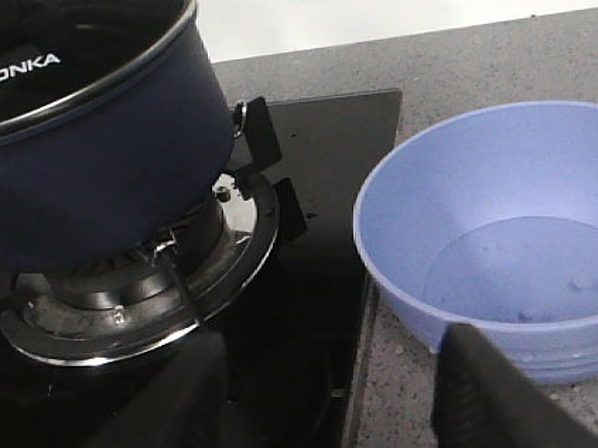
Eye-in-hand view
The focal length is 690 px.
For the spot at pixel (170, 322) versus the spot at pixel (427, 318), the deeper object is the spot at pixel (170, 322).
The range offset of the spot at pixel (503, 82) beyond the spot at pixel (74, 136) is 7.7 inches.
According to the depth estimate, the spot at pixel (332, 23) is 23.9 inches from the camera.
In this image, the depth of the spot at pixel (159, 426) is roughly 3.3 inches.
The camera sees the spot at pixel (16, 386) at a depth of 15.0 inches.
